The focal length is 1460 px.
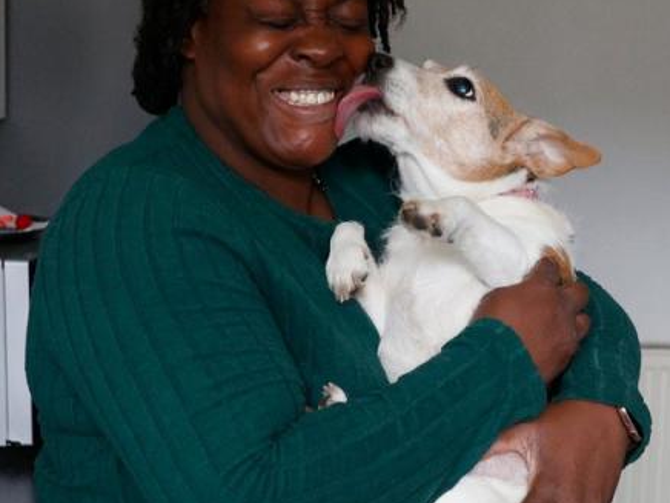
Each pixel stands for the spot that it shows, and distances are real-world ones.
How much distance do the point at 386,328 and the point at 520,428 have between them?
0.21m

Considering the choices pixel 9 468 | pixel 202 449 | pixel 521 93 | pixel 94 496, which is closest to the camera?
pixel 202 449

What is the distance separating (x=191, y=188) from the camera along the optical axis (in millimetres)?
1273

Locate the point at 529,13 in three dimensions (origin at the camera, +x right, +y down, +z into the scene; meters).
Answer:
(0.49, -0.60, 3.78)

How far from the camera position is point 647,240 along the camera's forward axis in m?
3.89

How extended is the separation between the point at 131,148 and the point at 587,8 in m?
2.60

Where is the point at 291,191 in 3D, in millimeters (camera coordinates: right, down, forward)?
(-45, -62, 1510)

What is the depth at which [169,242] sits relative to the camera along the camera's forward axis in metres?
1.21

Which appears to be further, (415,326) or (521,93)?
(521,93)

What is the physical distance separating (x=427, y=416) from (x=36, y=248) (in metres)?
1.45

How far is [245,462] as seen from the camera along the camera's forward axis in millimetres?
1112

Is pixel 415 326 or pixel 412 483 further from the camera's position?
pixel 415 326

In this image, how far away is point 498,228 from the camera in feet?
4.98

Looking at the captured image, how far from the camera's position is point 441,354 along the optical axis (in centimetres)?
122

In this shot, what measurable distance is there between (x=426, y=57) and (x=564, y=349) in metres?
2.53

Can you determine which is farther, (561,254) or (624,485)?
(624,485)

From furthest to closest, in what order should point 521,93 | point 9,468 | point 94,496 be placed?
point 521,93
point 9,468
point 94,496

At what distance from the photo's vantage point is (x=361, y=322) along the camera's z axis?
144cm

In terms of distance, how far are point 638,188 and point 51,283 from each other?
2.84 meters

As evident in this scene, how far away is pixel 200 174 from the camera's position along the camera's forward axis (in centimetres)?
140

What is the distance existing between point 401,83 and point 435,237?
0.59 feet

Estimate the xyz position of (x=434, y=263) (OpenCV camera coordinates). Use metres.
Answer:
(0.10, 0.01, 1.50)

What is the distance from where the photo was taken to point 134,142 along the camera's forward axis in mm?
1405
